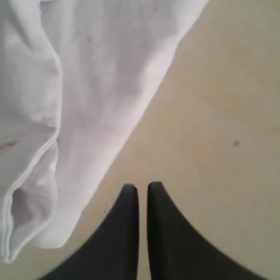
Find the depth of the surface at (237, 184). I need it in mm. A rough figure will do. Answer: approx. 233 mm
What is the distance between the camera and the surface at (122, 185), in mm? A rough figure will do. Answer: approx. 244 mm
Find the depth of the surface at (197, 255). I need it in mm. A rough figure will do. Answer: approx. 68 mm
From where this photo was taken, how far away is the surface at (231, 212), in mm? A rough figure will do. Answer: approx. 239 mm
Tell me how far into the scene the surface at (217, 257) sits, measured from the camera. I need it in mm. A rough figure will do. Answer: approx. 67 mm
Could you figure out which of the surface at (191, 242) and the surface at (193, 220) is farther away? Answer: the surface at (193, 220)
Tell me how far it is between the surface at (231, 212) and the surface at (217, 257). I need it in mm. A rough figure will do. Answer: approx. 184 mm
